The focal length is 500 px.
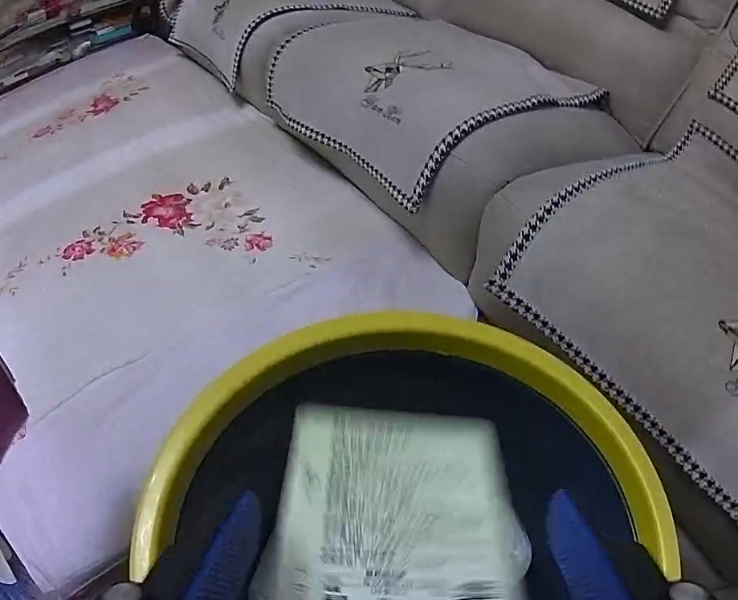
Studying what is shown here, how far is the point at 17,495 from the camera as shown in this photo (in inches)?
22.82

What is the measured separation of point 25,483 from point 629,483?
0.796 m

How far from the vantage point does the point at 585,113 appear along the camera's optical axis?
36.28 inches

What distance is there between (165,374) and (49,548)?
33.9 cm

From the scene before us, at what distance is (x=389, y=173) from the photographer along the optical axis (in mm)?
891

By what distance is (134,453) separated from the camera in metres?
0.655

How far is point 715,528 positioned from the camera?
0.533m

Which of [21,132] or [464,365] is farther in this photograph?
[21,132]

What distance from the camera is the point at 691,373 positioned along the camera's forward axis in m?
0.545

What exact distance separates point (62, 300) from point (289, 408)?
834mm

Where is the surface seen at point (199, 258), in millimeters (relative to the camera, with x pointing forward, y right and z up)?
(929, -330, 88)

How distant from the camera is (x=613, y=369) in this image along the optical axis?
618 millimetres

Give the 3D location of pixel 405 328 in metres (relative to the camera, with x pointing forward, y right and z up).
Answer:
(0.238, 0.018, -0.013)

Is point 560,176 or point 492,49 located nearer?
point 560,176

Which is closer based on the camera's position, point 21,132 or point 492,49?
point 492,49

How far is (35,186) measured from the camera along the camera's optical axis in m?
1.085

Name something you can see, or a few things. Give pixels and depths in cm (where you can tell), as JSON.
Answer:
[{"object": "pale printed cardboard drink box", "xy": [404, 568]}, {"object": "yellow-rimmed black bin", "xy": [596, 403], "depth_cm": 21.8}]

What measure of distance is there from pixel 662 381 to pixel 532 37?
3.193ft
